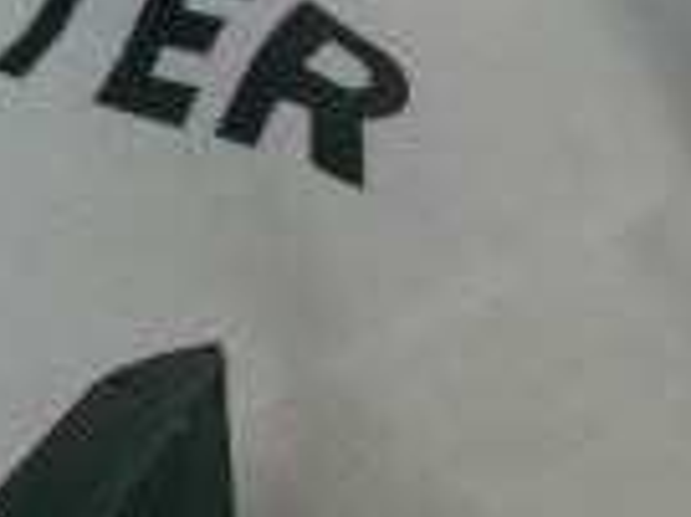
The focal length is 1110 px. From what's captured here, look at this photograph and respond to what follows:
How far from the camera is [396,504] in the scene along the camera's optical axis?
0.094m

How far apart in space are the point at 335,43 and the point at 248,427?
0.222 ft

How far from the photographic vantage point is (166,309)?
130 mm

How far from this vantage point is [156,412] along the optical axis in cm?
8.1

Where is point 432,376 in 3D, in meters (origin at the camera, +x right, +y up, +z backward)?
(0.008, -0.011, -0.102)

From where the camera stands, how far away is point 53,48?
15.7 cm

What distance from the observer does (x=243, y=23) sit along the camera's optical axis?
15.7 centimetres

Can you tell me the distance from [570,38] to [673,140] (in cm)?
2.2

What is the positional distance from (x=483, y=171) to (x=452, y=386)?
0.045m

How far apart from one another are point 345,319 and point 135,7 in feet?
0.199

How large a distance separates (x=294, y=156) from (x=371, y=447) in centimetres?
5.3

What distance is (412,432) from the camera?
98 millimetres

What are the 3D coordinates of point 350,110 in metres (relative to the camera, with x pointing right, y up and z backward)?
(0.001, 0.019, -0.146)

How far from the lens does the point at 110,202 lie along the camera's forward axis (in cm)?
14.0

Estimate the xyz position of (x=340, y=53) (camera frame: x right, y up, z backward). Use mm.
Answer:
(0, 27, -152)

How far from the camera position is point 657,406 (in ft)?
0.316

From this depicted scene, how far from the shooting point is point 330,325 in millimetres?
126
